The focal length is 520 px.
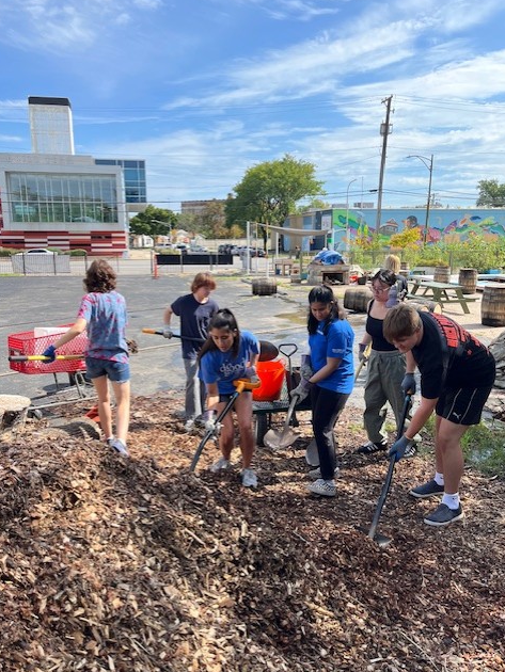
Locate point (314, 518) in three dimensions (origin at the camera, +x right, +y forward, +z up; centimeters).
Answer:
(40, 335, -117)

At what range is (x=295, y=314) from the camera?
12.9 m

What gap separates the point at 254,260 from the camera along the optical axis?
35.2 meters

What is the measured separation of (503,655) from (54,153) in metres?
69.3

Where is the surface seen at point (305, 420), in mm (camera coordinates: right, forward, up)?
(541, 5280, -859)

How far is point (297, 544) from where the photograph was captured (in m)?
2.83

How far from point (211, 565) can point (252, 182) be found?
69.4 meters

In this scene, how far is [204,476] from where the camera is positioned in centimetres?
374

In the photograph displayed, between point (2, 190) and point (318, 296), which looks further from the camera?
point (2, 190)

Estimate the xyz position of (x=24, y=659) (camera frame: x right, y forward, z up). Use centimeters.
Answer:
(-79, 181, -112)

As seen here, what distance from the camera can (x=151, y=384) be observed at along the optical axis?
22.1 feet

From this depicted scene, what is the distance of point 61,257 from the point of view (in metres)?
29.6

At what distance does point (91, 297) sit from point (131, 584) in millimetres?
2354

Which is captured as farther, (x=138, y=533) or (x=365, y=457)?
(x=365, y=457)

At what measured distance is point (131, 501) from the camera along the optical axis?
9.25 ft

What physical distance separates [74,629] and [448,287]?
11.6 meters

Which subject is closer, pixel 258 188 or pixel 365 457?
pixel 365 457

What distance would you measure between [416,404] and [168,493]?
149 inches

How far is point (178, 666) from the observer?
1.96 metres

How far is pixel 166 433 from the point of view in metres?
4.88

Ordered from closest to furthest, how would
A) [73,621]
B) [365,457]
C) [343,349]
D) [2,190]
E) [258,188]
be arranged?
[73,621], [343,349], [365,457], [2,190], [258,188]

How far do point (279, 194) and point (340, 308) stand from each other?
2669 inches

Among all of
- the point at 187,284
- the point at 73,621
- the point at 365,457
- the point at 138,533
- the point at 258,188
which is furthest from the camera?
the point at 258,188
